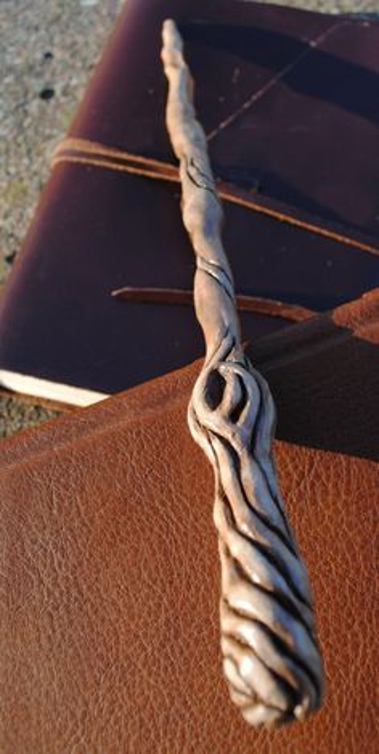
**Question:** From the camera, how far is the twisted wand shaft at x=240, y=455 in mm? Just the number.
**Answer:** 487

